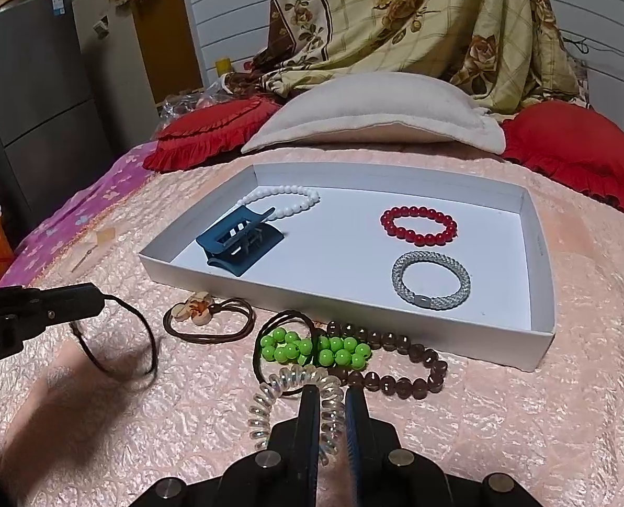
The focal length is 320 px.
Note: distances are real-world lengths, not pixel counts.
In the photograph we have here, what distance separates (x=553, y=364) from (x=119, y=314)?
0.352 m

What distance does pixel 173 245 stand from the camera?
319mm

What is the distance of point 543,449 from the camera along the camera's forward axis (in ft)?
0.365

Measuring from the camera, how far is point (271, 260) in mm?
281

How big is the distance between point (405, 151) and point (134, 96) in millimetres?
1639

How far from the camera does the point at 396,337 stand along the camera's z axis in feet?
0.610

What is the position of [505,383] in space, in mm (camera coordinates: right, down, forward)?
(112, 70, 150)

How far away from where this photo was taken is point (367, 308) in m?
0.181

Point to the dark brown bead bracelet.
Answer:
[401, 367]

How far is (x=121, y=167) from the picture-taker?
2.573 feet

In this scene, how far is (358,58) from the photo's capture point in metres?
0.906

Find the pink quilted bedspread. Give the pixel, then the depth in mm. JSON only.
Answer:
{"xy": [584, 414], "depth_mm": 118}

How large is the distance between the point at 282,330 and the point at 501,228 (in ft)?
0.748

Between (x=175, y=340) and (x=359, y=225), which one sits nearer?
(x=175, y=340)

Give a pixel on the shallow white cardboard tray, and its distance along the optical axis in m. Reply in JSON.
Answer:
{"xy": [540, 283], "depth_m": 0.189}

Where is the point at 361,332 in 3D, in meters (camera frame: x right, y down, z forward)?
(0.030, 0.048, 0.193)

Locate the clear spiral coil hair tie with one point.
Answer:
(270,398)

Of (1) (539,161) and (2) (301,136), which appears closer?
(1) (539,161)

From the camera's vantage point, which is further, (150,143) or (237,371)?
(150,143)

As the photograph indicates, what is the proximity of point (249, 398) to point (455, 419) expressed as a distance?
0.118 meters

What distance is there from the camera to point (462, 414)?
0.465 feet
